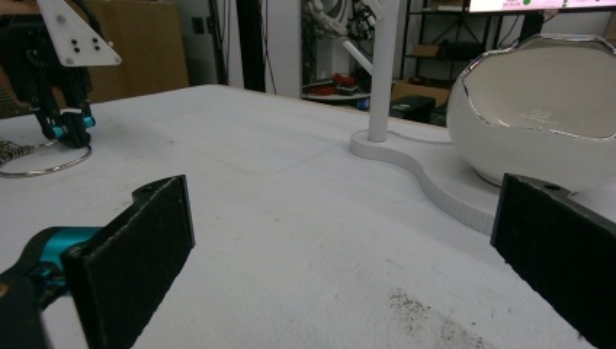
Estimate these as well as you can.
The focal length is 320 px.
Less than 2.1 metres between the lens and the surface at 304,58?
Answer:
nope
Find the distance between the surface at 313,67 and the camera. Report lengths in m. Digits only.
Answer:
3.23
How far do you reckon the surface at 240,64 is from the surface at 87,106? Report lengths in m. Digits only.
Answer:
1.24
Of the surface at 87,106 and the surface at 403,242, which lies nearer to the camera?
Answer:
surface at 403,242
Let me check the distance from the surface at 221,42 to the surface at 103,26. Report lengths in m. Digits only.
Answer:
0.73
